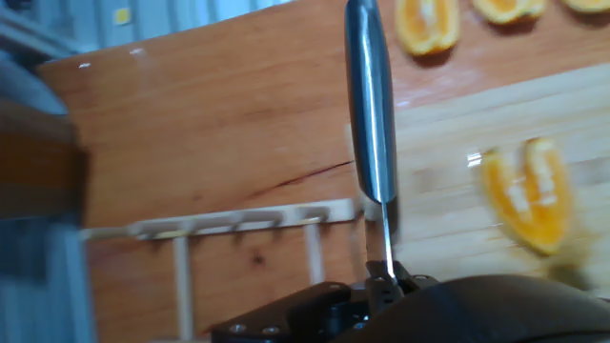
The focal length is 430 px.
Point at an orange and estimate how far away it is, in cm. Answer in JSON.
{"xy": [426, 17], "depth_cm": 38.2}
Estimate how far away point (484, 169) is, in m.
0.350
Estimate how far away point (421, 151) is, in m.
0.366
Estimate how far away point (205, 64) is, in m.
0.452
